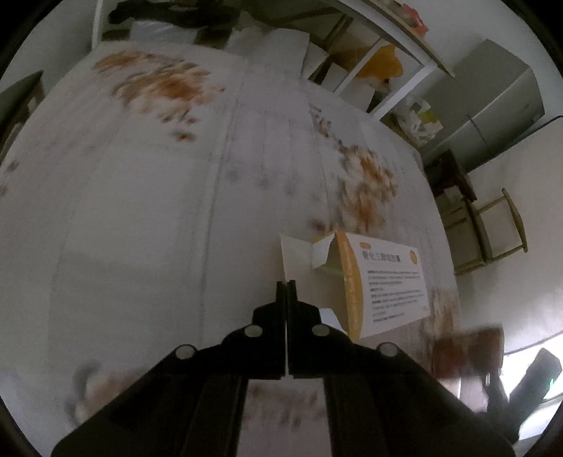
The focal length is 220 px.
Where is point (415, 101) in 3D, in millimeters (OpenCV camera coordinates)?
(1218, -1235, 1402)

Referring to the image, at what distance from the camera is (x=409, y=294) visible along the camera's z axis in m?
0.163

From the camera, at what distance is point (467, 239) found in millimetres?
1164

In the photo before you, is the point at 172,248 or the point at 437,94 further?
the point at 437,94

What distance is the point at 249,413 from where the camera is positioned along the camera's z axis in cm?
9.9

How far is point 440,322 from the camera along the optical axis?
0.217 m

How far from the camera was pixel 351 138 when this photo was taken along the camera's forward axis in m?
0.278

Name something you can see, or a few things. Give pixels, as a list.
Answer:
- grey cabinet (493, 109)
- wooden chair (493, 229)
- can (466, 355)

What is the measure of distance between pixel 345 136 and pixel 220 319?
273 millimetres

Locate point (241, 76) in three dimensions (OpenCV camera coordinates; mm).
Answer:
(-55, -220, 235)

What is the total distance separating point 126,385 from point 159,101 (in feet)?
0.779

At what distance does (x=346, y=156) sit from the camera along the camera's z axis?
0.248m

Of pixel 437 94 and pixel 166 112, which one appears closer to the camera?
pixel 166 112

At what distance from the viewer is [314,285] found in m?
0.149

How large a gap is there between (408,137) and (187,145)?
4.744 ft

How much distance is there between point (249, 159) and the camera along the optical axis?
17.7cm

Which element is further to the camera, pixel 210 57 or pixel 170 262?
pixel 210 57

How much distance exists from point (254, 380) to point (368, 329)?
80 millimetres
